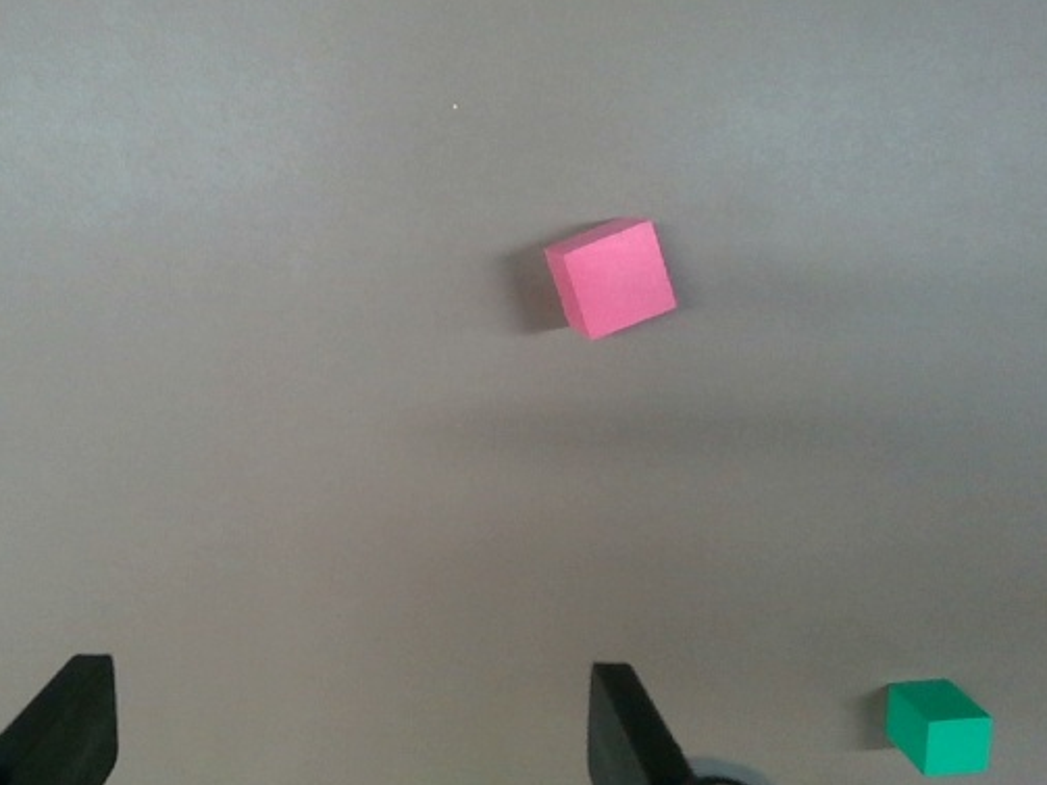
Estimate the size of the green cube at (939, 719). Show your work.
True size: about 7.3 cm
Edges: (939, 679), (939, 775)
Size in pixels = 775 - 679 = 96 px
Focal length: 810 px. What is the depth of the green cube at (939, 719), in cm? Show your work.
Depth = focal length * true size / size in pixels = 810 * 7.3 / 96 = 61.6 cm
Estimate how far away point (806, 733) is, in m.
0.665
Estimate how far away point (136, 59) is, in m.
0.525
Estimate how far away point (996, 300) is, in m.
0.578
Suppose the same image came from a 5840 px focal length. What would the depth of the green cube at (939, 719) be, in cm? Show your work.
Depth = focal length * true size / size in pixels = 5840 * 7.3 / 96 = 444.1 cm
